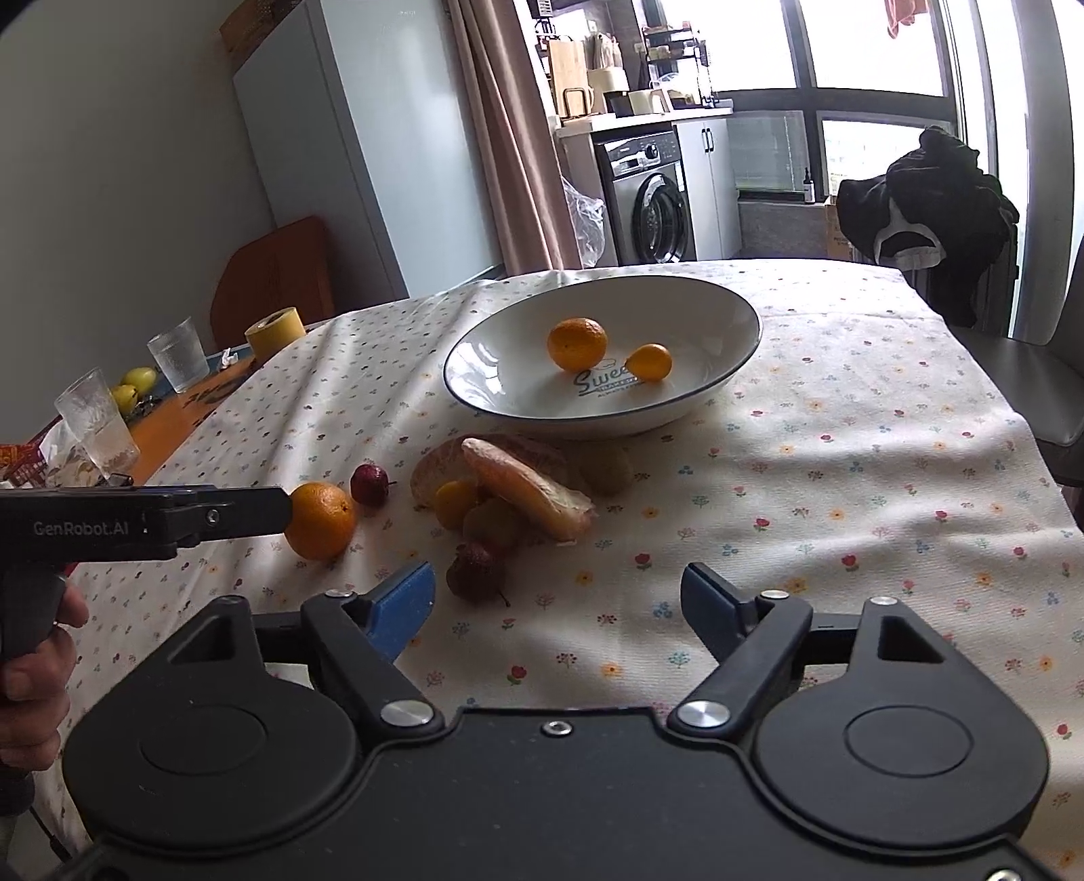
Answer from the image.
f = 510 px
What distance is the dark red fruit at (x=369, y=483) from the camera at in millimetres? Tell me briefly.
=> Approximately 272 mm.
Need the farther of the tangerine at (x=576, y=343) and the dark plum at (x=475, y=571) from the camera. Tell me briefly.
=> The tangerine is further.
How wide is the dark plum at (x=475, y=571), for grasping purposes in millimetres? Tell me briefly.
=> That'd be about 23 mm.
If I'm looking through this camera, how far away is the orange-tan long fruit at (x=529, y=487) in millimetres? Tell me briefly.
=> I'd estimate 212 mm.
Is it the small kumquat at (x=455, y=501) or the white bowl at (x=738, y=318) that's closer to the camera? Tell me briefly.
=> I'd say the small kumquat.
